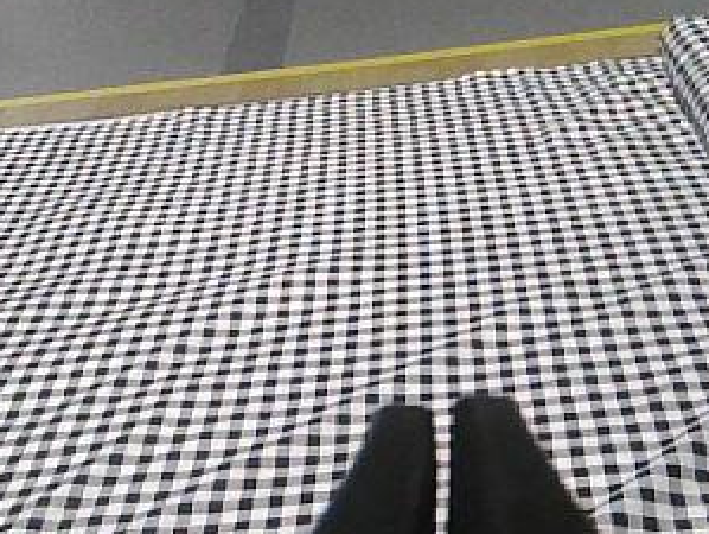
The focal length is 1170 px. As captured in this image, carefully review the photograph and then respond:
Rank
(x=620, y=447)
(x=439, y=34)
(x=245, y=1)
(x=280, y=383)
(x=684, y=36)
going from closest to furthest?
(x=620, y=447)
(x=280, y=383)
(x=684, y=36)
(x=439, y=34)
(x=245, y=1)

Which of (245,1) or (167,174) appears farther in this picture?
(245,1)

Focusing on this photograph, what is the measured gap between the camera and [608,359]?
89.7 centimetres

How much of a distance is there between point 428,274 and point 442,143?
0.29 metres

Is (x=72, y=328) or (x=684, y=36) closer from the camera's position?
(x=72, y=328)

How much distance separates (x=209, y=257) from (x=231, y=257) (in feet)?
0.07

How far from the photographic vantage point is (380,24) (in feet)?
11.01

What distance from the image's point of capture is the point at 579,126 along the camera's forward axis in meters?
1.28

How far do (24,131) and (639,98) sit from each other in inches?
31.44

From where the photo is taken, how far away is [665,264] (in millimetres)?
998

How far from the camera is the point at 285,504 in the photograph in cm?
82.5

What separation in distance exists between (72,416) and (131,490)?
4.83 inches

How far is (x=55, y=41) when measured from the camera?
12.124ft

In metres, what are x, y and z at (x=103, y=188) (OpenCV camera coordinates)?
(-0.286, -0.090, 1.362)

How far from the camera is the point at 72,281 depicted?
46.26 inches

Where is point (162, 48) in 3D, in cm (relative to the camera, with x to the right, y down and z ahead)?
(-56.3, -64.2, 346.4)

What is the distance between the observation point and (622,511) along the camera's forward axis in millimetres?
753

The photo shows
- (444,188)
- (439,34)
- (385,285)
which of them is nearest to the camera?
(385,285)

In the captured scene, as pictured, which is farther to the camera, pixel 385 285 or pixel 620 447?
pixel 385 285

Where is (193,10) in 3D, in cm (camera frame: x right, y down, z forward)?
(-51.8, -82.4, 377.6)

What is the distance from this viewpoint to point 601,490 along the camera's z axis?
0.78 metres

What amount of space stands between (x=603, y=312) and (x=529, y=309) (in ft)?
0.20

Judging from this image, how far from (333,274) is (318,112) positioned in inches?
16.27
